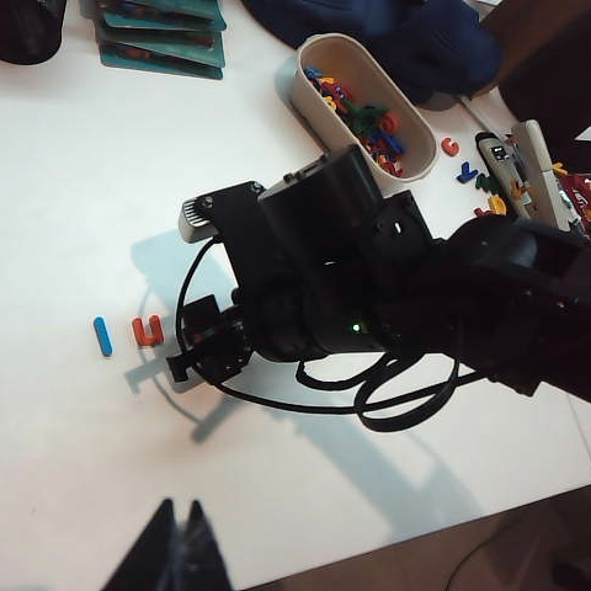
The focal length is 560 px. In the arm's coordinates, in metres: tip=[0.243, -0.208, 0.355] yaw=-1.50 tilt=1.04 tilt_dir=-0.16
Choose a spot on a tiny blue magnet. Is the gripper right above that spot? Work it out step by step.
Tiny blue magnet: at (99, 325)
Where the gripper would land: (29, 573)
Offset right in the image ≈ 0.017 m
Offset up in the image ≈ 0.174 m
Image right, in the arm's axes = (cos(yaw), sin(yaw)) = (cos(-1.50), sin(-1.50)) = (0.071, -0.997)
Image up, in the arm's axes = (-sin(yaw), cos(yaw)) = (0.997, 0.071)
Move = offset right · image right + offset up · image up = 0.017 · (0.071, -0.997) + 0.174 · (0.997, 0.071) = (0.175, -0.005) m
New position = tip + move = (0.243, -0.208) + (0.175, -0.005) = (0.418, -0.213) m
Distance to move = √(0.175² + (-0.005)²) = 0.175 m
Lined up (within 0.02 m)? 0.175 ≥ 0.02, so no
